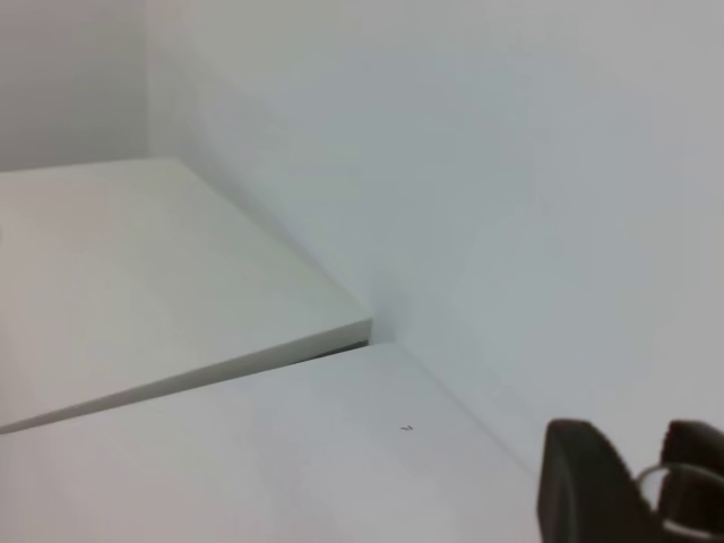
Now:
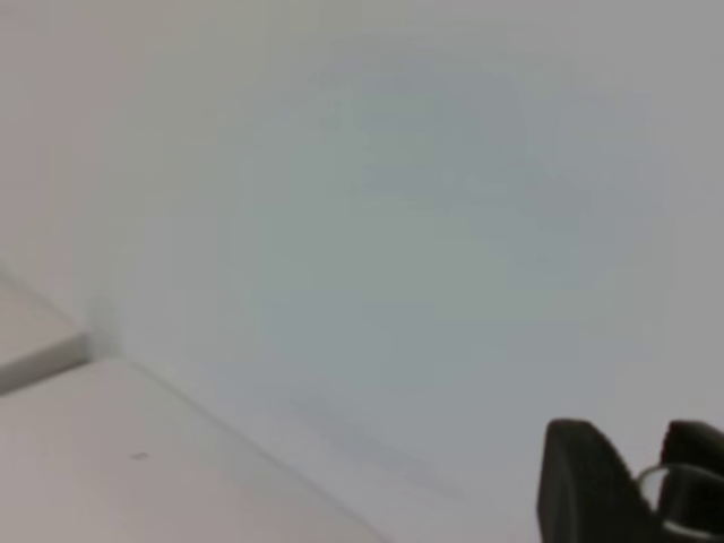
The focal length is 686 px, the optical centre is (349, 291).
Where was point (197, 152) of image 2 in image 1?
[471, 181]
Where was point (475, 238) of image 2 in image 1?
out of view
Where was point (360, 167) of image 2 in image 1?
[621, 218]
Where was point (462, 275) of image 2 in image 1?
[706, 326]
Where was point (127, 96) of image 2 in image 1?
[417, 127]
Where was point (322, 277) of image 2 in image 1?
[569, 304]
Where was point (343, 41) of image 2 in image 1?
[622, 110]
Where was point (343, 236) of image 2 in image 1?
[595, 273]
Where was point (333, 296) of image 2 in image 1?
[577, 322]
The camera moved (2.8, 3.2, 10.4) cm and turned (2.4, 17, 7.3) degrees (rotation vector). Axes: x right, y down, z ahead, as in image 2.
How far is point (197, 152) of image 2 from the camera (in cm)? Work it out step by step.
Match in image 1: (471, 181)
Lens distortion: small
Without the rotation = (471, 181) rotated by (-2.4, -17, -7.3) degrees = (253, 209)
Shift in y = 209 - 152 = 57 px
Pixels from centre = 209 - 291 = -82 px
Depth = (focal length * move down - pixels from centre * move ahead) / shift = (686 * 3.2 - (-82) * 10.4) / 57 = (2195.2 - (-852.8)) / 57 = 3048 / 57 = 53.5 cm
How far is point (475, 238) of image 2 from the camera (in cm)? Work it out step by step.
Match in image 1: out of view, so can't triangulate
Depth by eye: about 40.2 cm
